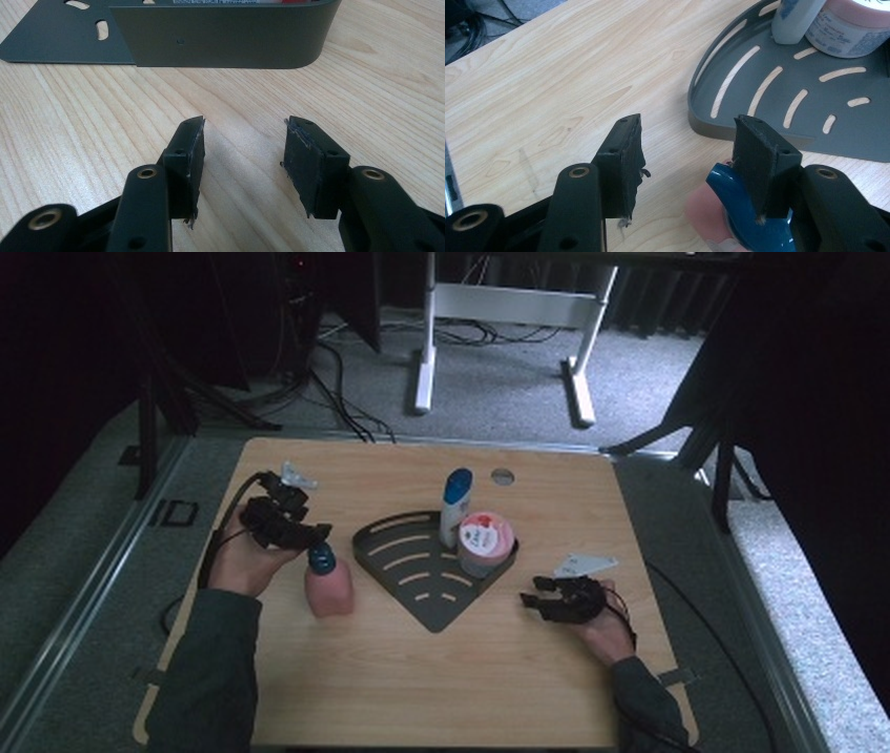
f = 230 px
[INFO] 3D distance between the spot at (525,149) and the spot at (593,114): 9 centimeters
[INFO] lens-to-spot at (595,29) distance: 33 centimeters
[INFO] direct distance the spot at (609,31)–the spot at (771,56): 22 centimeters
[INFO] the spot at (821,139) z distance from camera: 24 centimeters
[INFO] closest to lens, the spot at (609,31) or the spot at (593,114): The spot at (593,114)
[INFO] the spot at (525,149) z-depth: 28 centimeters
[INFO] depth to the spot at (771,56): 28 centimeters
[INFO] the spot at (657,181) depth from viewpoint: 25 centimeters
